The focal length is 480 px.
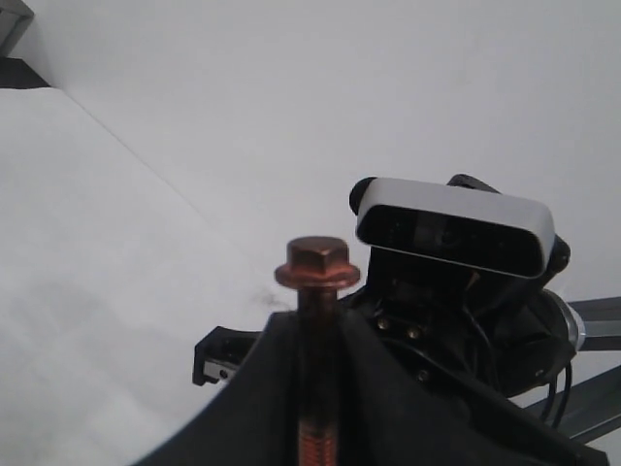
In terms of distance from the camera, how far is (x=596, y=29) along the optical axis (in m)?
0.497

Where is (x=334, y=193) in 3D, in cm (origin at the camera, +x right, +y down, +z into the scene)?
(3.0, -2.4, 62.1)

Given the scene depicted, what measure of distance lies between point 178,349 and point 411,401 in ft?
1.527

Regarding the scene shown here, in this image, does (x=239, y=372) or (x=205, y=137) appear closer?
(x=239, y=372)

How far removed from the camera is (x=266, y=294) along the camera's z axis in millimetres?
687

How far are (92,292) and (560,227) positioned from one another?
509mm

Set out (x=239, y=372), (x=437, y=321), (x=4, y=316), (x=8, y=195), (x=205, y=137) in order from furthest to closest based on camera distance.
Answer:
(x=205, y=137), (x=8, y=195), (x=4, y=316), (x=437, y=321), (x=239, y=372)

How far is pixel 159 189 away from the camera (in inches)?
26.89

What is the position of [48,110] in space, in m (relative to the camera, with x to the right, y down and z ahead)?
(-0.355, -0.138, 0.652)

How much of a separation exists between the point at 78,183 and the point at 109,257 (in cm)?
11.9

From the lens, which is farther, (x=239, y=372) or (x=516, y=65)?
(x=516, y=65)

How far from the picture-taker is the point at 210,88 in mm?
629

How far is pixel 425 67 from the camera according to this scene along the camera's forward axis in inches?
21.85

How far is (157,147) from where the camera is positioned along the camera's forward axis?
0.669 metres

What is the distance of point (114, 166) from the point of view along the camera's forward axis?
0.671 metres

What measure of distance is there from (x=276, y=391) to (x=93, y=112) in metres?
0.696

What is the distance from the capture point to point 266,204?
64.7 cm

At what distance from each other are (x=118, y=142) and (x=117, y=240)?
0.210 metres

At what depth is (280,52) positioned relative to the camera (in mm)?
595

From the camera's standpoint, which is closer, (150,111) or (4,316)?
(4,316)

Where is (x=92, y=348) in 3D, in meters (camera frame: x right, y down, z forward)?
(-0.192, 0.120, 0.426)

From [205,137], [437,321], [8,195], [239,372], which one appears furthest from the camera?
[205,137]

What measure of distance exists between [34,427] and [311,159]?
1.322ft
